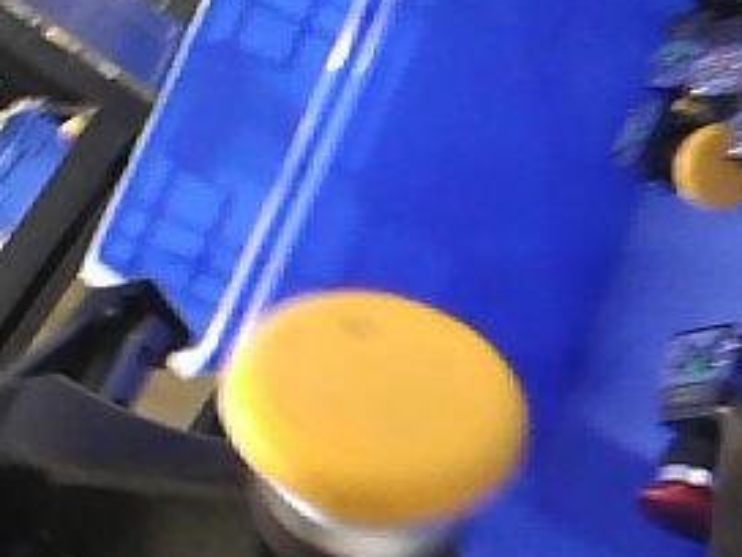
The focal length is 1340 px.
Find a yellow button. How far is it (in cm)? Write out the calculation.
Location: (369, 405)
Endpoints: (243, 342), (511, 476)
Apparent size = √((511 - 243)² + (476 - 342)²) = 300 px
True size ≈ 3.8 cm
Distance = focal length × true size / apparent size = 1340 × 3.8 / 300 = 17.0 cm
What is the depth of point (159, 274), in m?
1.069
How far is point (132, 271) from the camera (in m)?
1.065
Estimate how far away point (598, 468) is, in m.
0.598
